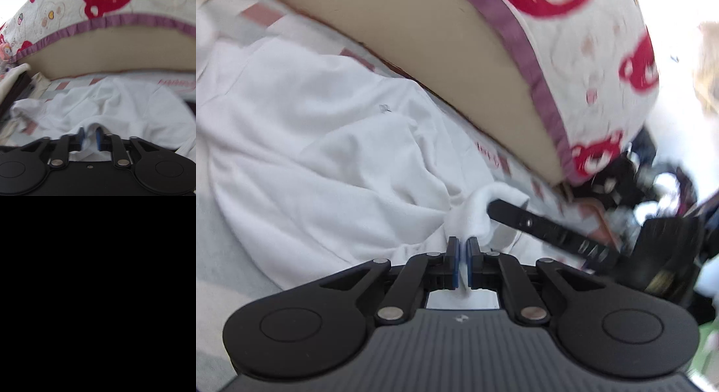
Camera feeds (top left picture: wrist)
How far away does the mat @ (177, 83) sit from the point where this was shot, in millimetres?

301 millimetres

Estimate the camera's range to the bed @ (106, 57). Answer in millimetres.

446 millimetres

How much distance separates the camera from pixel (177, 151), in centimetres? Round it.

15 centimetres

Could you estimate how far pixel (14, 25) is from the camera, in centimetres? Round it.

47 centimetres

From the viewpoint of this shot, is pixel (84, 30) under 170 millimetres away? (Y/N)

N

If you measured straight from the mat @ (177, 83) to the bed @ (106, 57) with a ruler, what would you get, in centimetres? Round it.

29 centimetres

